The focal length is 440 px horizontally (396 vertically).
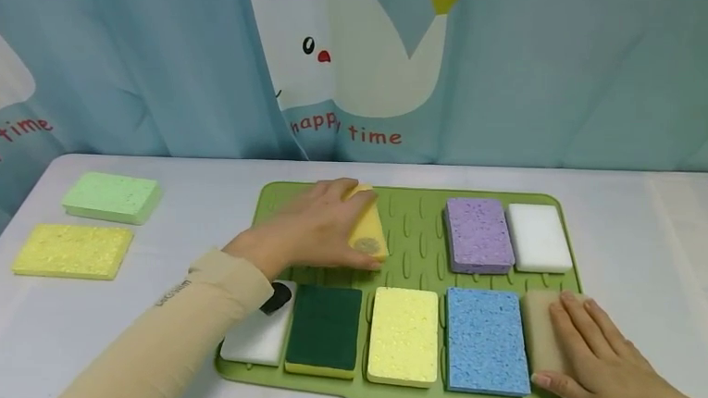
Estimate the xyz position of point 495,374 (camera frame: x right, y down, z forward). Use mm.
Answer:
(138, 188, 411)

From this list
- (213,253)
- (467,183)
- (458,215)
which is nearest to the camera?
(213,253)

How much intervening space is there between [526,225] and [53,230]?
1.926 ft

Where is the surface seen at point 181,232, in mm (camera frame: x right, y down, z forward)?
(-239, 51, 603)

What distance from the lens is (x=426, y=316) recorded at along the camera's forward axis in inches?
17.54

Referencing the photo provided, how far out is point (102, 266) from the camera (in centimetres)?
51.0

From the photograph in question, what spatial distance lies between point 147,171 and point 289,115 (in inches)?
8.72

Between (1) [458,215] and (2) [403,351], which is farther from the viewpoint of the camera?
(1) [458,215]

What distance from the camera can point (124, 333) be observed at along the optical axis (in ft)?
0.974

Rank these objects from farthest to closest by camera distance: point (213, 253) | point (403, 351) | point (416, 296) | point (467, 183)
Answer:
1. point (467, 183)
2. point (416, 296)
3. point (403, 351)
4. point (213, 253)

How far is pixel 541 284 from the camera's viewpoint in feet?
1.662

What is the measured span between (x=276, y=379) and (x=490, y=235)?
0.303 m

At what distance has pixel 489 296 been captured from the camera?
0.473 m

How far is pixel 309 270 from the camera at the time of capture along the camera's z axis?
1.702ft

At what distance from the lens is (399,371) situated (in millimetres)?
405

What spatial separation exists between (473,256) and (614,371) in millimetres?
184

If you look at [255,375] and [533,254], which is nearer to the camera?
[255,375]

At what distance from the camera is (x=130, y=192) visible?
581 mm

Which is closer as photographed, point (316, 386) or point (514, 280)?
point (316, 386)

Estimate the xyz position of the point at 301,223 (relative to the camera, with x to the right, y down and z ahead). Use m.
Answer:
(-0.050, 0.025, 0.411)

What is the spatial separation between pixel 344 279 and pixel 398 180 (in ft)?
0.583

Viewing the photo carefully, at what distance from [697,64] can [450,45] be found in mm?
271

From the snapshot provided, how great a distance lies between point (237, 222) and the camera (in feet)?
1.991
